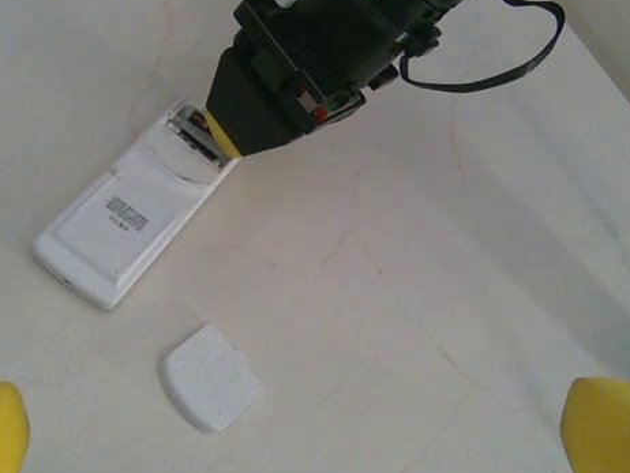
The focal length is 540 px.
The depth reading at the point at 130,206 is 298 mm.
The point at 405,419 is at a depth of 343 mm.
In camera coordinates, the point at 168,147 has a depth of 321 mm.
